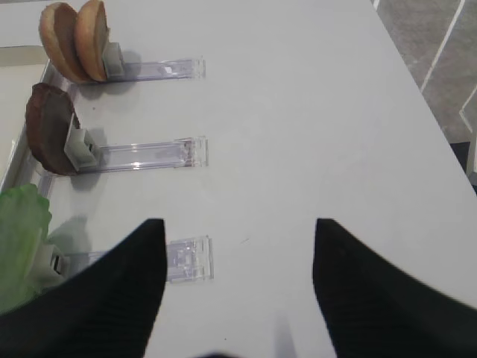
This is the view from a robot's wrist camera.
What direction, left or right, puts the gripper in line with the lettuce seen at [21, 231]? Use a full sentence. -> Aligning the TCP with the lettuce seen at [21, 231] requires a shift to the left.
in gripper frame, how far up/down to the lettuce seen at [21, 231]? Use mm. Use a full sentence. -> The up/down move of the end effector in its own frame that lines it up with the lettuce seen at [21, 231] is 83 mm down.
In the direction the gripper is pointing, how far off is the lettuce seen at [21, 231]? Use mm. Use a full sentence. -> The forward offset of the lettuce seen at [21, 231] from the gripper's fingertips along the tool axis is 143 mm.
